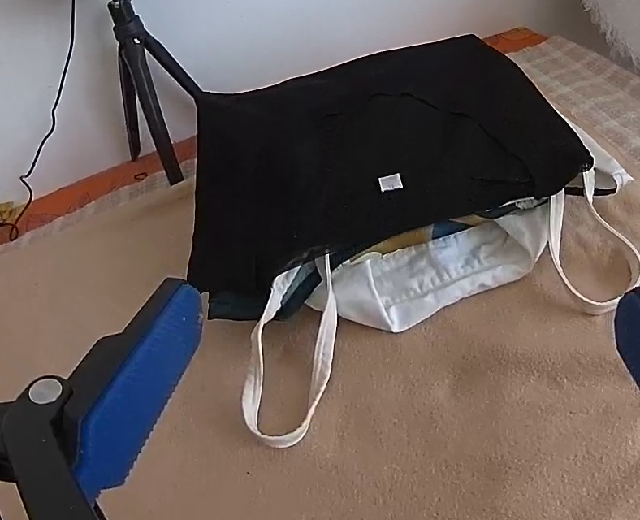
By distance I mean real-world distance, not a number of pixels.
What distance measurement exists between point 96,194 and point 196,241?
0.293 m

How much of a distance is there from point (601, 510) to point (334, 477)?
5.19 inches

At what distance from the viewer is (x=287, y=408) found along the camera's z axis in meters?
0.282

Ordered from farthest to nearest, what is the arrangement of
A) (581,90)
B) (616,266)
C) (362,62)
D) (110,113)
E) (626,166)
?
1. (110,113)
2. (581,90)
3. (362,62)
4. (626,166)
5. (616,266)

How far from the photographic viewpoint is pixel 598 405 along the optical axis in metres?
0.220

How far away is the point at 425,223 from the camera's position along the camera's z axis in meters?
0.292

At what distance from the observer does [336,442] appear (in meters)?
0.260

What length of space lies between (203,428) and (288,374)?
6.4cm

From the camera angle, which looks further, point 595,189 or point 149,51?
point 149,51

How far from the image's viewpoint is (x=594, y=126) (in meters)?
0.391

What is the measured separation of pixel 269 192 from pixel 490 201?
5.41 inches

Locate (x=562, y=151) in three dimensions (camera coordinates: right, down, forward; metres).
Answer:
(0.150, -0.064, 0.279)

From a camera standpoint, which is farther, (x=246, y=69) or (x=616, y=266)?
(x=246, y=69)

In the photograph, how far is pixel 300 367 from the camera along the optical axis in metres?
0.299

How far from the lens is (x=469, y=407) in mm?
249

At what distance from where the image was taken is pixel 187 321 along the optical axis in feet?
0.371

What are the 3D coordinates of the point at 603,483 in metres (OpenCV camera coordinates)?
(0.125, 0.115, 0.194)

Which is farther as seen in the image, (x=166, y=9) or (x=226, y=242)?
(x=166, y=9)

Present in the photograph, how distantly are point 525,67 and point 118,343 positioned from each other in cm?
54.1

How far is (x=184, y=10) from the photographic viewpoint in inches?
19.22

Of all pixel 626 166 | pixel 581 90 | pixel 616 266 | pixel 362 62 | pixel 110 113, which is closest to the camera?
pixel 616 266

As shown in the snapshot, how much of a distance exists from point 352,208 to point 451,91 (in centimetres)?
12.6

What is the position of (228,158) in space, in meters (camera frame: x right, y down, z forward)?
(-0.065, -0.069, 0.342)
